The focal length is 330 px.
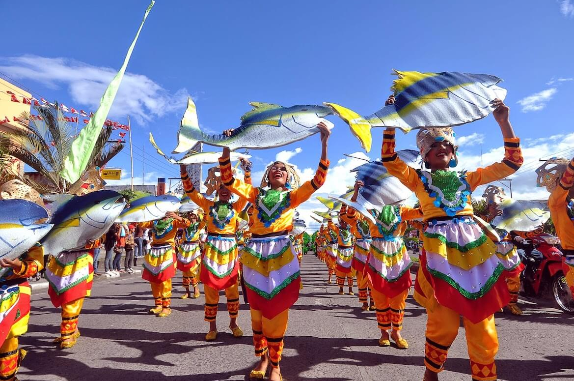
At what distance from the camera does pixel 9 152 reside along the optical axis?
9014 millimetres

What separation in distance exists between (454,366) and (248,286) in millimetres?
2260

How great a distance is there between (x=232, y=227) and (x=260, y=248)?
5.61 feet

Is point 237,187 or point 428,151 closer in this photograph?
point 428,151

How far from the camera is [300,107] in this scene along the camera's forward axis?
272cm

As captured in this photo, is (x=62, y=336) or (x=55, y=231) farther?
(x=62, y=336)

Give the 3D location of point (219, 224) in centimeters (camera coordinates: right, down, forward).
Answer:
(-95, 48, 470)

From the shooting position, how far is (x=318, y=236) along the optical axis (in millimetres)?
31018

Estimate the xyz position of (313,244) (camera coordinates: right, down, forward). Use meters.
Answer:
(3.83, 7.94, 48.72)

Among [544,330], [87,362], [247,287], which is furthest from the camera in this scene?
[544,330]

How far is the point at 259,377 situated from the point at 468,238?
2174 mm

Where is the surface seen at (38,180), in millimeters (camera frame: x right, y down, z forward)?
(-10479, -435, 13955)

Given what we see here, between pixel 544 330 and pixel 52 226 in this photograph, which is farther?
pixel 544 330

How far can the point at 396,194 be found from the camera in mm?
3719

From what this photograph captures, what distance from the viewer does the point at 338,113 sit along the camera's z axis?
239 cm

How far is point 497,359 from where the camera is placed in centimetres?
361

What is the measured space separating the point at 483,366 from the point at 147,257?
5.37 m

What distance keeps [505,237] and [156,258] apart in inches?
243

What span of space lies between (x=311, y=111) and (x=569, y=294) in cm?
624

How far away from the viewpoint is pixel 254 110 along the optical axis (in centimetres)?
285

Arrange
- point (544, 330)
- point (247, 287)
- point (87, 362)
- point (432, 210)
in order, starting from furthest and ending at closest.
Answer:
point (544, 330)
point (87, 362)
point (247, 287)
point (432, 210)

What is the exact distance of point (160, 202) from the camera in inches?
200

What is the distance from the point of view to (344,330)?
193 inches
